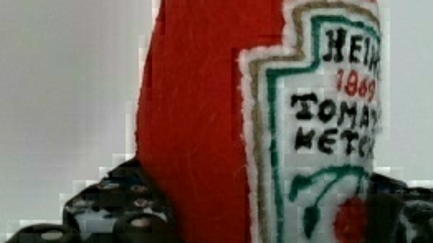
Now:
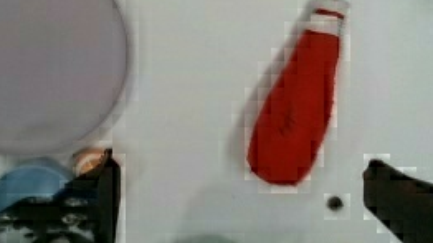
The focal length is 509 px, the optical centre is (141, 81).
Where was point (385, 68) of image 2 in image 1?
out of view
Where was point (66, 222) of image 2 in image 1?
on the gripper
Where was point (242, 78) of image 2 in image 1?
out of view
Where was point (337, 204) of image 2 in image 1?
out of view
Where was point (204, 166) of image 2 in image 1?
out of view
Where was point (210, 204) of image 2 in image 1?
out of view
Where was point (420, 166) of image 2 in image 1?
out of view
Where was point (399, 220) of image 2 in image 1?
on the gripper
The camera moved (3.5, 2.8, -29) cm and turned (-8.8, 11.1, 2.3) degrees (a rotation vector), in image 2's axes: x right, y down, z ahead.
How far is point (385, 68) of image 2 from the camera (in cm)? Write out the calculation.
Same point in image 1: out of view, so can't triangulate
Estimated depth ≈ 53.0 cm
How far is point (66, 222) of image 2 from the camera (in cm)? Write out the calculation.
Same point in image 1: it moves with the camera, so can't triangulate
Estimated depth ≈ 11.2 cm
